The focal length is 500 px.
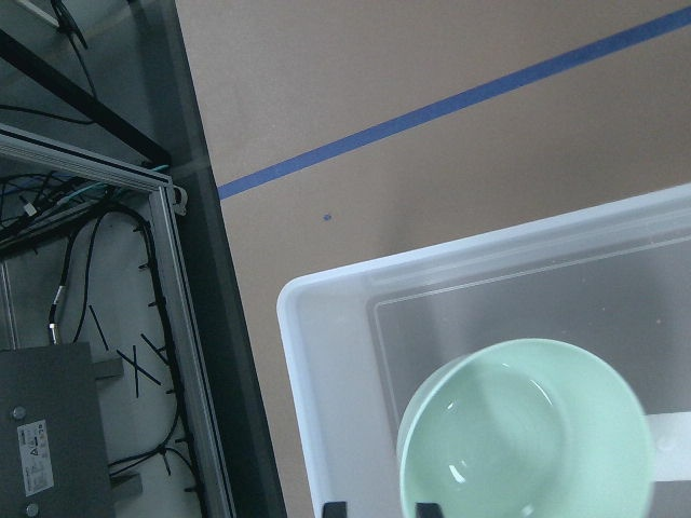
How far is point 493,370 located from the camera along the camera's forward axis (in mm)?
292

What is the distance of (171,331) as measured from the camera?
4.109ft

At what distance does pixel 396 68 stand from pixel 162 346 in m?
1.11

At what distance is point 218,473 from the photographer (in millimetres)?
1201

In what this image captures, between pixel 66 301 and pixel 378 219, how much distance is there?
1.32 m

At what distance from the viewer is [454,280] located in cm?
30.8

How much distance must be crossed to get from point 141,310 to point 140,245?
167mm

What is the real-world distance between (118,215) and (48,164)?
331 mm

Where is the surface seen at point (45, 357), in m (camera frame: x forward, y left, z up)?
(1.117, 0.669, -0.214)

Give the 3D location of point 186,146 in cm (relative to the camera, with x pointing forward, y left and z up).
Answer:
(139.6, 44.4, 32.2)

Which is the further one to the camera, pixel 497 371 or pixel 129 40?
pixel 129 40

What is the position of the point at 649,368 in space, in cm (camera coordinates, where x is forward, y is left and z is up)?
(27.2, -16.5, -5.8)

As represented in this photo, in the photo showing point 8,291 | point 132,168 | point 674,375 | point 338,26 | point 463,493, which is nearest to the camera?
point 674,375

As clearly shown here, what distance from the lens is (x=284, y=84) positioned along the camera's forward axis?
35.9cm

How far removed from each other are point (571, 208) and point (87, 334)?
53.47 inches

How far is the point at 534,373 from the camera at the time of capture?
0.28 meters

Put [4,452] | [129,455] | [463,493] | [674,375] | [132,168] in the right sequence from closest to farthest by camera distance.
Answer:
[674,375], [463,493], [4,452], [132,168], [129,455]

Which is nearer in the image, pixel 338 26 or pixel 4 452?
pixel 338 26

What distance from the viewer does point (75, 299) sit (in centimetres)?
136.8

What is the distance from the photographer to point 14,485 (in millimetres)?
963

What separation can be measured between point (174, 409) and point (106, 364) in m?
0.24

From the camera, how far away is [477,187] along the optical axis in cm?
31.0

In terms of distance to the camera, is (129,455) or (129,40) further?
(129,40)
